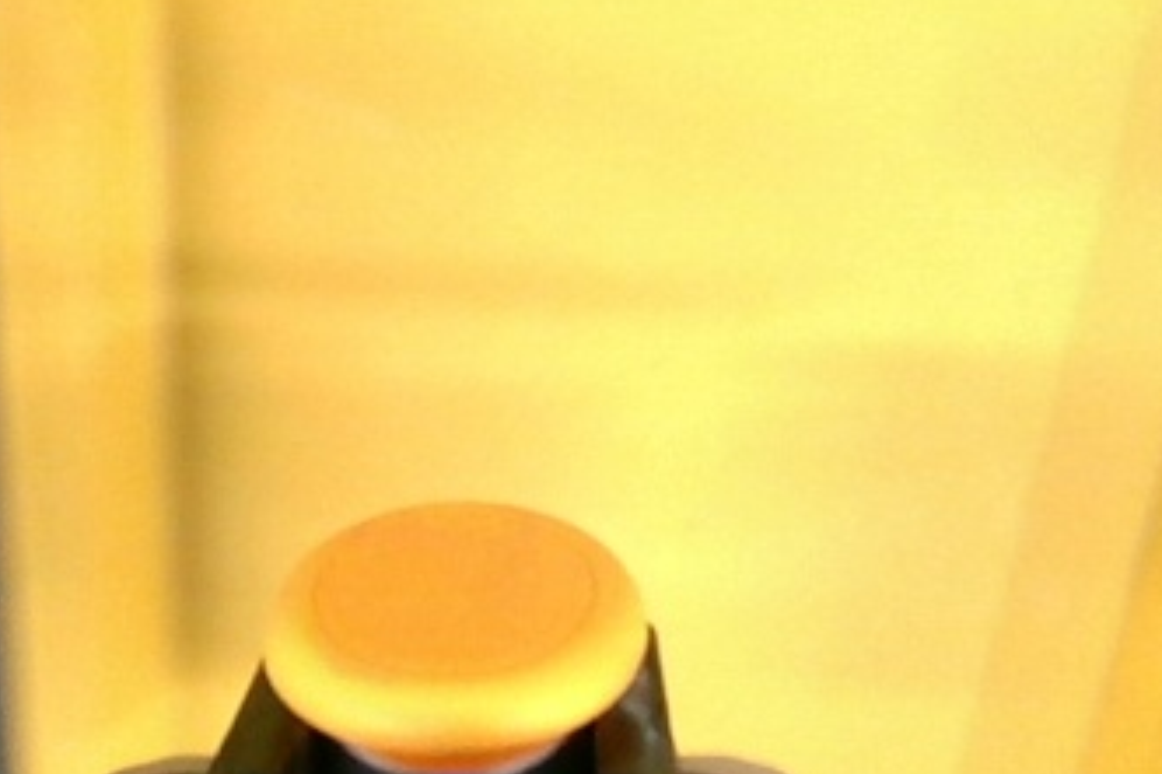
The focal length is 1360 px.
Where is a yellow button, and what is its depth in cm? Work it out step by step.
Position in the image: (449, 639)
Edges: (267, 639), (645, 639)
Apparent size = 645 - 267 = 378 px
True size ~ 3.6 cm
Distance from the camera = focal length * true size / apparent size = 1360 * 3.6 / 378 = 13.0 cm
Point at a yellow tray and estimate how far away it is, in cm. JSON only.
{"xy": [908, 211], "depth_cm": 27.4}
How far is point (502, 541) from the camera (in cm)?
14.1
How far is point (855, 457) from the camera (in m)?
0.295
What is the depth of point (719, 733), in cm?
32.1
